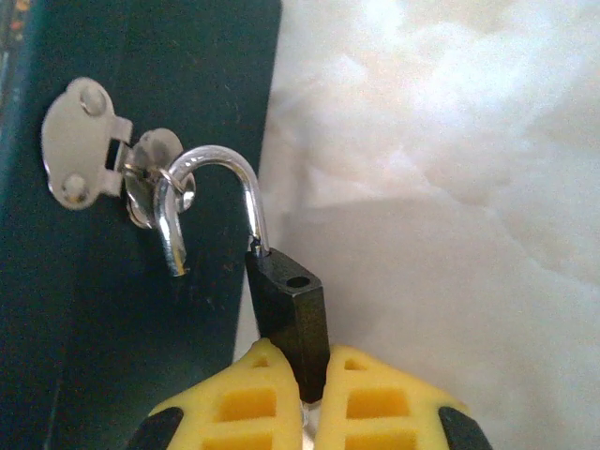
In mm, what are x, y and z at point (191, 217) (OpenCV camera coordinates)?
(-28, -3, 95)

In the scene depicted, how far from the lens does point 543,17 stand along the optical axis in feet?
0.32

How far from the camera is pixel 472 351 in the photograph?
0.09 metres

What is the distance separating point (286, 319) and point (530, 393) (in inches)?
2.36

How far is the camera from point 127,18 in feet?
0.24

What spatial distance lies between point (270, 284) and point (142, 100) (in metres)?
0.05

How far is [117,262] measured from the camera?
76mm

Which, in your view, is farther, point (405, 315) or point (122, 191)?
point (405, 315)

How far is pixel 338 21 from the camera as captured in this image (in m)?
0.12

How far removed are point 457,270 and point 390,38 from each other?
7.3 cm

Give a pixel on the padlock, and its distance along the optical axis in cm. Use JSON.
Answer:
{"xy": [289, 309], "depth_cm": 8.3}

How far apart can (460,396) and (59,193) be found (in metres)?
0.10

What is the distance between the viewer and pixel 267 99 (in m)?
0.13

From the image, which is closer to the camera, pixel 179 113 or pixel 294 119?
pixel 179 113

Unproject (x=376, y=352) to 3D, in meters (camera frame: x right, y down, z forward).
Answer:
(0.021, 0.034, 0.101)

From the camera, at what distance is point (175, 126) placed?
0.09 meters

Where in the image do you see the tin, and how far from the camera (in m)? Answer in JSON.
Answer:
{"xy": [122, 309], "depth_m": 0.078}

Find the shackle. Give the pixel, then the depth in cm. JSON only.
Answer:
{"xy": [221, 160], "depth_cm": 9.0}

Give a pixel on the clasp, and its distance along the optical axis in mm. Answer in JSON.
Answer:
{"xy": [150, 183], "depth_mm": 80}

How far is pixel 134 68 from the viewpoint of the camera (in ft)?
0.24

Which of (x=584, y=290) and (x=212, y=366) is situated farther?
(x=212, y=366)
